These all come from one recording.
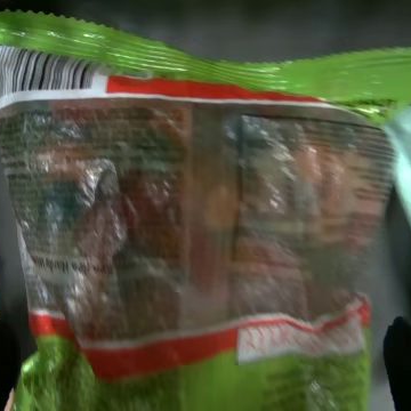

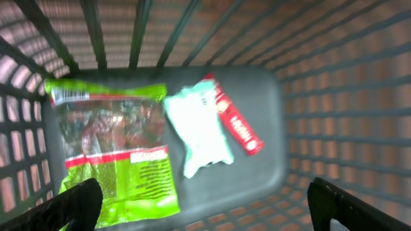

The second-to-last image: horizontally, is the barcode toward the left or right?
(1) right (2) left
2
